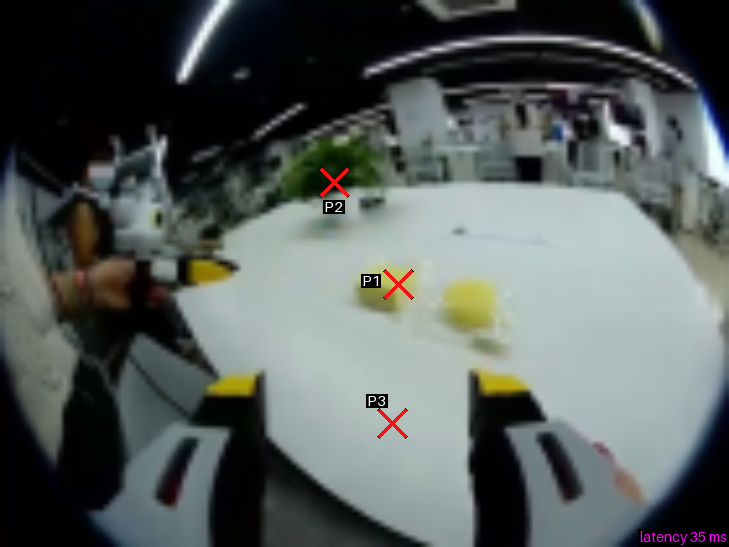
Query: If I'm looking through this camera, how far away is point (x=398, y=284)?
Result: 15.3 in
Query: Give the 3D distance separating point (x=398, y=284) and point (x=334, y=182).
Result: 21.3 in
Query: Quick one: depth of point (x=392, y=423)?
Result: 8.8 in
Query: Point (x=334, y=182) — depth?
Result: 31.1 in
